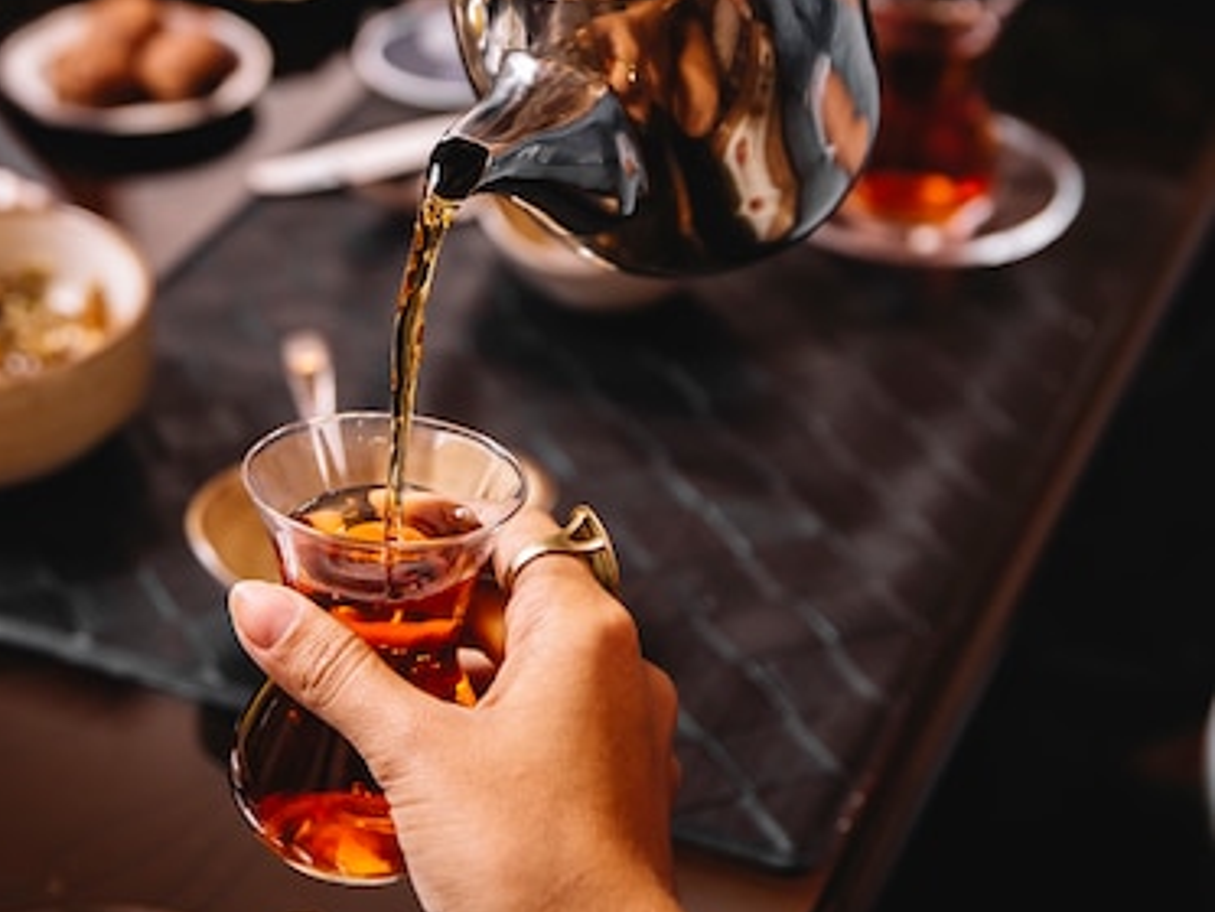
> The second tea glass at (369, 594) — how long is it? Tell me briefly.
close to 10.3 cm
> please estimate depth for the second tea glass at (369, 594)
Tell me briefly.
The depth is 82.3 cm.
